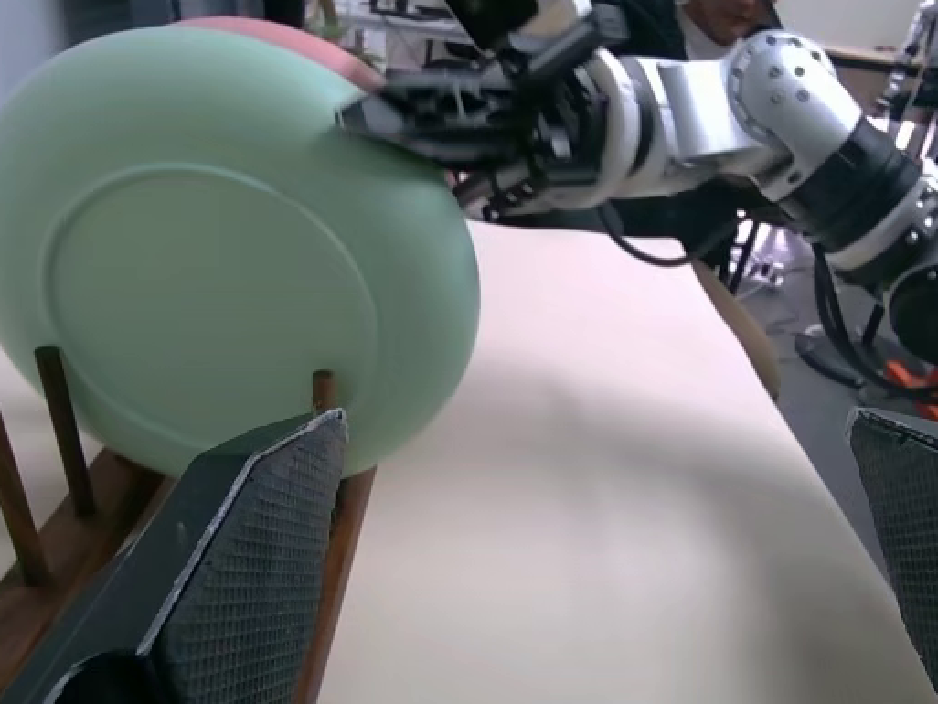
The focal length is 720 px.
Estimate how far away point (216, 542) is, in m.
0.065
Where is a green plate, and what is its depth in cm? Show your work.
Location: (176, 222)
Edges: (34, 75), (401, 442)
Size in pixels = √((401 − 34)² + (442 − 75)²) = 519 px
Real size ≈ 17.7 cm
Depth = focal length × real size ÷ size in pixels = 720 × 17.7 ÷ 519 = 24.6 cm
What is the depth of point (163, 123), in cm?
22.3
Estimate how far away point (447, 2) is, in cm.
29.9
